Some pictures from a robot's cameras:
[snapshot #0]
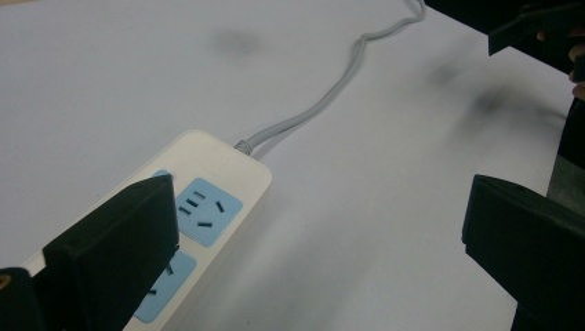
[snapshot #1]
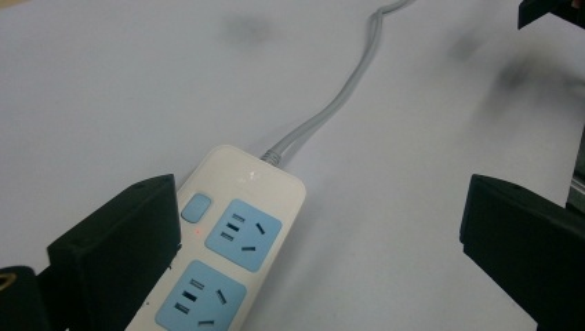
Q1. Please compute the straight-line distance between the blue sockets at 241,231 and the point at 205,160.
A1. 55 mm.

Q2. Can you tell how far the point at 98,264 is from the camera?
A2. 58 mm.

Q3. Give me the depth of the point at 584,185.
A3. 281 mm.

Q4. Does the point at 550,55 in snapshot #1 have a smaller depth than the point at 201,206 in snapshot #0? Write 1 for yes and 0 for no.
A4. 0

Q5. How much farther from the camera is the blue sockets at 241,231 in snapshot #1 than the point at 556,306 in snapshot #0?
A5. 114 mm.

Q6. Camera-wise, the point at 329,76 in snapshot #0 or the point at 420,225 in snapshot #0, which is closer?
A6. The point at 420,225 in snapshot #0.

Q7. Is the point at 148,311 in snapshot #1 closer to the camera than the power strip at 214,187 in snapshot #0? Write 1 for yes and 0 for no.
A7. 1

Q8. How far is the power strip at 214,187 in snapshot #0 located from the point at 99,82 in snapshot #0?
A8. 164 mm.

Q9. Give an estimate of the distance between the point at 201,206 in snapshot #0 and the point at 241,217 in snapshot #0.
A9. 23 mm.

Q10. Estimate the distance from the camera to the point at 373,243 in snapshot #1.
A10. 216 mm.

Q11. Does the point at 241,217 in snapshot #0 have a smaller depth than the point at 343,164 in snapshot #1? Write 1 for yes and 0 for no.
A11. 1

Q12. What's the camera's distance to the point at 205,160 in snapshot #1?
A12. 197 mm.

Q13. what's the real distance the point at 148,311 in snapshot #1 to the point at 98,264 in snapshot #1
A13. 108 mm.

